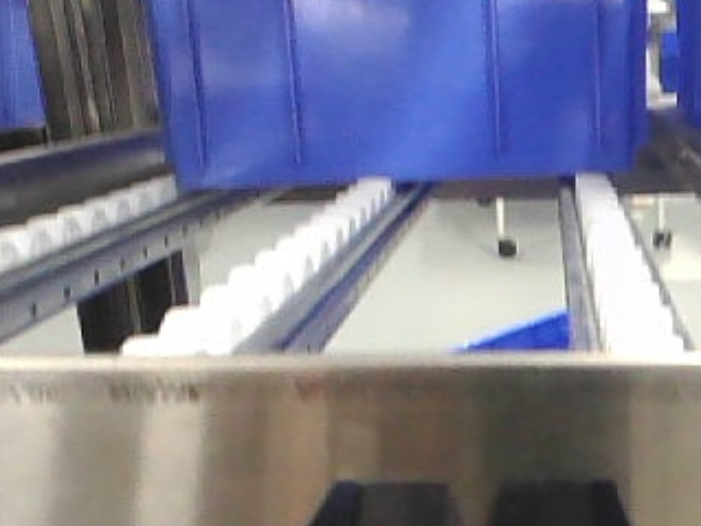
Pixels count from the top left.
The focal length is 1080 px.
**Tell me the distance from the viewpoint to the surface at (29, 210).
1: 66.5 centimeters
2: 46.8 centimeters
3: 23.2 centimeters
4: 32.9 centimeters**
1

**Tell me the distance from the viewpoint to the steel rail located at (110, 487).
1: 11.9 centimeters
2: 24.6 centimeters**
2

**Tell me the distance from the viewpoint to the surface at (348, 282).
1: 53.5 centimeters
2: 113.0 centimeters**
1

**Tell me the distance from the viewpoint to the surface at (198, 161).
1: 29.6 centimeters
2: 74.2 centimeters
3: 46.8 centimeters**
2

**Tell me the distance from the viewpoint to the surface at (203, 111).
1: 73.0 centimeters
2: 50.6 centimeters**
1

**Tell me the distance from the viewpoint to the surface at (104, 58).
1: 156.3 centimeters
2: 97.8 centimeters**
2

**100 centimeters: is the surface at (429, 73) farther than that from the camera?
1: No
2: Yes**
1

